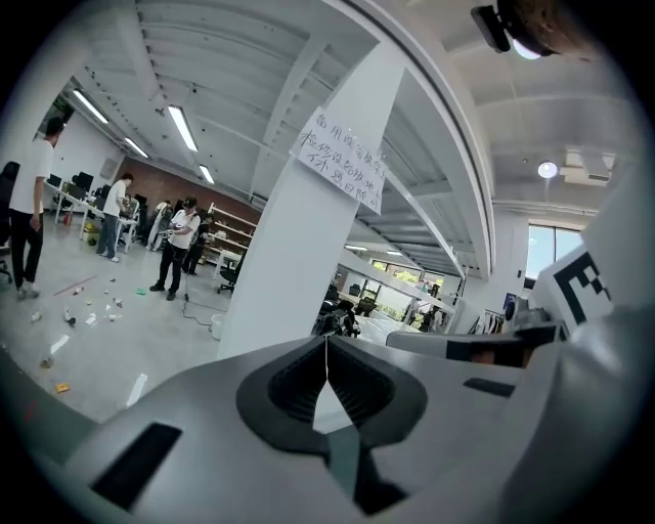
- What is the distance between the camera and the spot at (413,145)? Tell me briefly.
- About 1.29m.
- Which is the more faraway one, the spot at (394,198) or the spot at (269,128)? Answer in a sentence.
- The spot at (269,128) is farther.
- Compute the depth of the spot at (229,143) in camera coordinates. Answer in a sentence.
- It's about 2.19m away.
